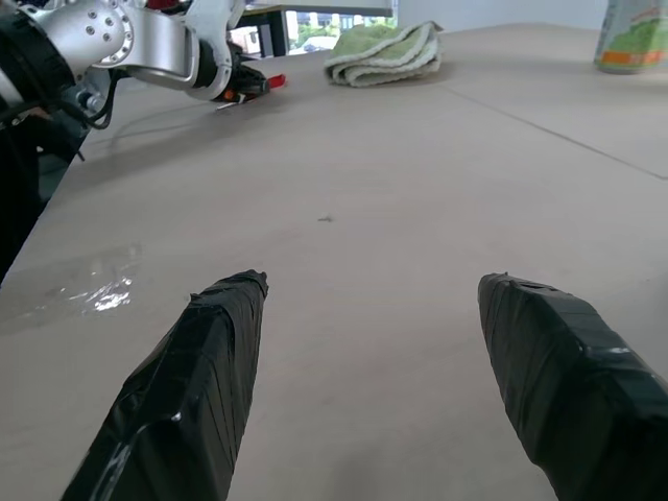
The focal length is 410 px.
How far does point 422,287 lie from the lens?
0.626 ft

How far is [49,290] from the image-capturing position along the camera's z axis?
0.735 ft

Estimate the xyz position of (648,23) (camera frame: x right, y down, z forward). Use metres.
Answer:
(0.320, -0.230, 0.406)

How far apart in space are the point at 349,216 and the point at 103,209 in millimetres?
183

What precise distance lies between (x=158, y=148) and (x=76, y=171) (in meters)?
0.073

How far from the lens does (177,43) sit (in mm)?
357

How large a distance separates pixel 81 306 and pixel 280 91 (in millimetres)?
380

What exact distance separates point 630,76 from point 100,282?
51.6 centimetres

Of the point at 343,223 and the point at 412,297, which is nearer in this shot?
the point at 412,297

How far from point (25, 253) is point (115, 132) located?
0.762 ft

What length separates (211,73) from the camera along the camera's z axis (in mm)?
402

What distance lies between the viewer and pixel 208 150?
0.372 metres

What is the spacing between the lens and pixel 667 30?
41.0 centimetres

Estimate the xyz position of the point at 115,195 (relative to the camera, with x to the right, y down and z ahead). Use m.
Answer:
(-0.163, -0.045, 0.315)

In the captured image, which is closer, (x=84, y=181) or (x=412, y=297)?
(x=412, y=297)

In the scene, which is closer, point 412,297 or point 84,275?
point 412,297

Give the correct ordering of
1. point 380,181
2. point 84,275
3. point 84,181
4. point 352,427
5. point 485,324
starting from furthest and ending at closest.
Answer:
point 84,181 → point 380,181 → point 84,275 → point 352,427 → point 485,324

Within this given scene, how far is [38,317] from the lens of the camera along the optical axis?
0.206 meters

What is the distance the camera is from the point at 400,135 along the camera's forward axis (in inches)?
13.57

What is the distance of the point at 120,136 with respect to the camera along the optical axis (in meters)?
0.430

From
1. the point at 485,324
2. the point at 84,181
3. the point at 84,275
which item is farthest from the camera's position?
the point at 84,181

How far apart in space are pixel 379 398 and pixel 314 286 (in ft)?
0.238

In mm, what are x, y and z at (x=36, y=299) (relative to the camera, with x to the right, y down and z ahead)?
(-156, 24, 219)
